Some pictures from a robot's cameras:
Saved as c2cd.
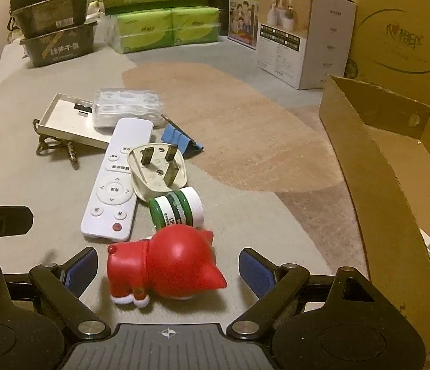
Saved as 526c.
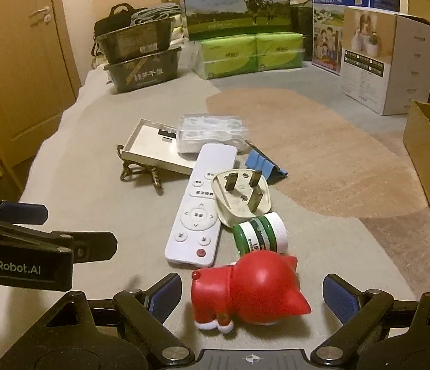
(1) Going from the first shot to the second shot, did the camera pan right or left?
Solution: left
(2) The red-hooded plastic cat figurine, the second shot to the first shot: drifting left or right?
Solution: left
